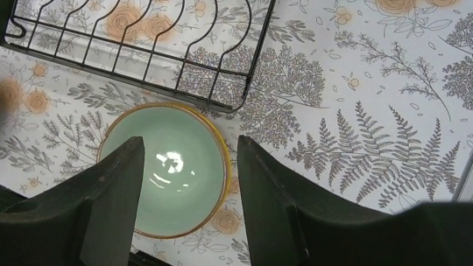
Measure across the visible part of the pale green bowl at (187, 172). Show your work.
Physical size ≈ 11.6 cm
Opposite edges: (141, 106), (199, 226)
Size in pixels = √((199 - 141)² + (226 - 106)²) = 133 px
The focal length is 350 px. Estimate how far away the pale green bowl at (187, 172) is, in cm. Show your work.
Depth = focal length × physical size / size in pixels = 350 × 11.6 / 133 = 30.5 cm
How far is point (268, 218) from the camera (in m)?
0.089
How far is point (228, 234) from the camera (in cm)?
36.5
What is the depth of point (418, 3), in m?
0.323
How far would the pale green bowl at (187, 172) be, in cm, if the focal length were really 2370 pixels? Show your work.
Depth = focal length × physical size / size in pixels = 2370 × 11.6 / 133 = 206.7 cm
